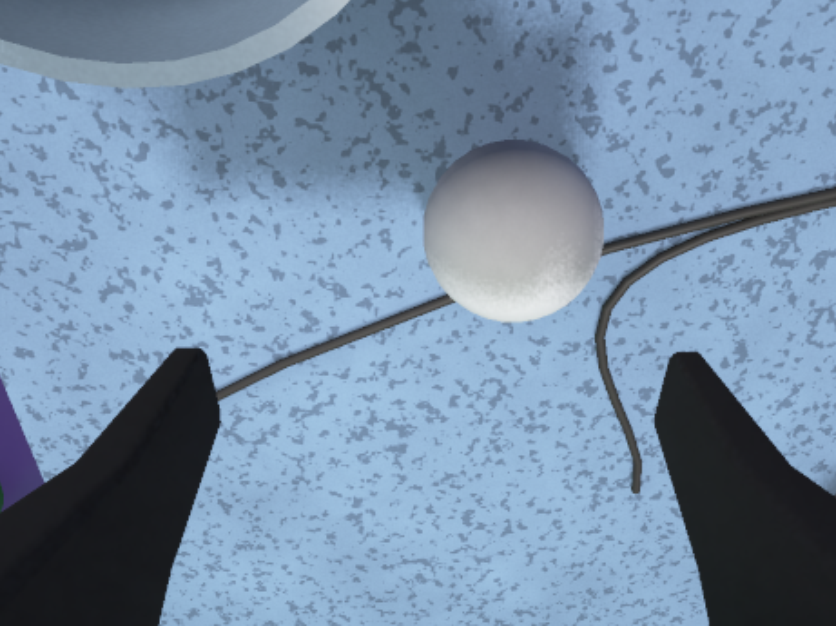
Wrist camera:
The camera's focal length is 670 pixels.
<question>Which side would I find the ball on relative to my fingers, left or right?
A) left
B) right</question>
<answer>B) right</answer>
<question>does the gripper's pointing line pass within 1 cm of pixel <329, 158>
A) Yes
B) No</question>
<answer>B) No</answer>
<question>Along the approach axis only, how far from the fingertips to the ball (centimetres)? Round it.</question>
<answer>4 cm.</answer>
